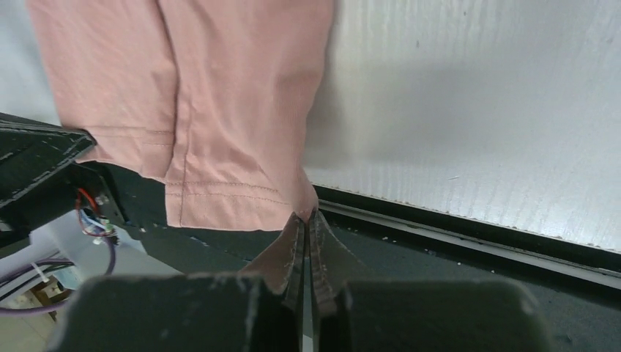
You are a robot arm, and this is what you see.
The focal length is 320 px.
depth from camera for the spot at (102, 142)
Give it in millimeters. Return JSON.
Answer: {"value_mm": 237}
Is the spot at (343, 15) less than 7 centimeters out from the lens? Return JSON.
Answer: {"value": false}
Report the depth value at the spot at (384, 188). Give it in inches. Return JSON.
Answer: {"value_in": 6.2}
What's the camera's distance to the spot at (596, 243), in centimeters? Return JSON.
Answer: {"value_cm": 11.9}
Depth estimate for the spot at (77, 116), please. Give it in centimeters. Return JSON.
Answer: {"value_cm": 24.0}
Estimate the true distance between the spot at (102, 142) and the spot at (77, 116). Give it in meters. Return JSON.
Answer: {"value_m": 0.029}
